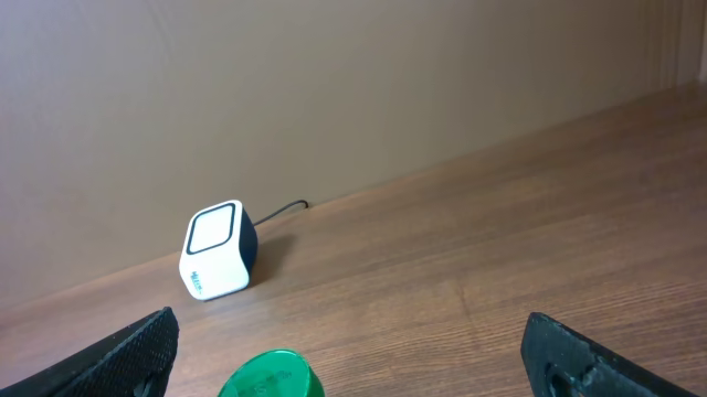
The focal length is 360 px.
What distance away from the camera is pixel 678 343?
237 millimetres

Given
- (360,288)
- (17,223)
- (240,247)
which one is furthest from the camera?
(17,223)

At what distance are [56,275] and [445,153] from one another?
0.790 metres

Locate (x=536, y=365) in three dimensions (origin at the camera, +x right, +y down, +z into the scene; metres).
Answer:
(0.046, 0.042, 0.088)

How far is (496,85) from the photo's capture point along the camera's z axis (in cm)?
56.4

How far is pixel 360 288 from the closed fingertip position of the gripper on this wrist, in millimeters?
315

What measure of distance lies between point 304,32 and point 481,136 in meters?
0.328

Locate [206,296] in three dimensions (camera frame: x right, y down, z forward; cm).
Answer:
(-19.6, 13.5, 48.5)

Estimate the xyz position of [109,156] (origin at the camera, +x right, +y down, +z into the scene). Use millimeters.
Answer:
(-408, -70, 603)

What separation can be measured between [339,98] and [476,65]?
8.56 inches

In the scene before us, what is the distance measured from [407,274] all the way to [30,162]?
0.659 m

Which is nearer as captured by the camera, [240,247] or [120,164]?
[240,247]

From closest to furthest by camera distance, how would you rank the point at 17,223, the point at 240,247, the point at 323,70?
the point at 240,247, the point at 323,70, the point at 17,223

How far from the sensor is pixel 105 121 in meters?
0.577

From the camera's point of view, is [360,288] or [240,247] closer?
[360,288]

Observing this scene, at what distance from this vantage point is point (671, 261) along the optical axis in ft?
0.962

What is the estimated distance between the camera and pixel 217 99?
56.5 cm

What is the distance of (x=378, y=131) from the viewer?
0.594 meters

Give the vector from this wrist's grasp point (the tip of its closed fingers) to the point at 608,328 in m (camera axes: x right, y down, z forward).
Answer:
(0.191, 0.062, 0.168)

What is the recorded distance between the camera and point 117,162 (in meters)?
0.608

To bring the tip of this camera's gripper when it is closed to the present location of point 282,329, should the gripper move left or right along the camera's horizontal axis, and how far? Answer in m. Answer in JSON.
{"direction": "left", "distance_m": 0.074}

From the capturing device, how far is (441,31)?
20.76 inches

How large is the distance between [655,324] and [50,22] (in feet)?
2.559

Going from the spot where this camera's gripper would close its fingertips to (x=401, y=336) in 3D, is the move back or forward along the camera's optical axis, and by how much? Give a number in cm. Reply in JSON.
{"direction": "forward", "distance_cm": 22.7}

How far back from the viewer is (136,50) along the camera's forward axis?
53.1cm

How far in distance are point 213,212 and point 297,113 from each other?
0.203 meters
